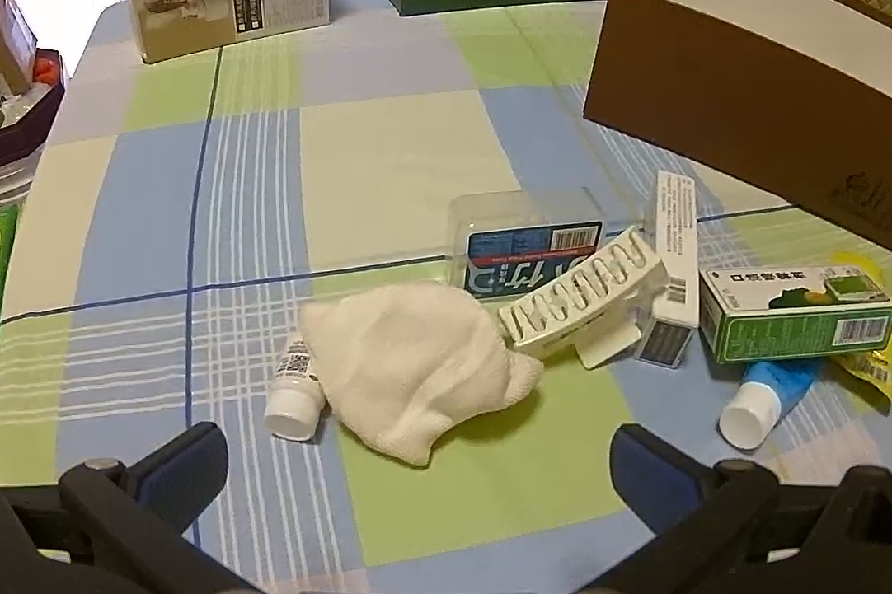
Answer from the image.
If both sat the same distance from one lamp, which of the small white bottle at 297,390 or the white cloth at 421,362 would cast the larger shadow?
the white cloth

If a hook dragged the small white bottle at 297,390 horizontally until it reached the nearer side edge of the picture, would it move left or right?
left

Which image half, left or right, should the arm drop a lid in so it is on the other side from the small white bottle at 297,390?
right

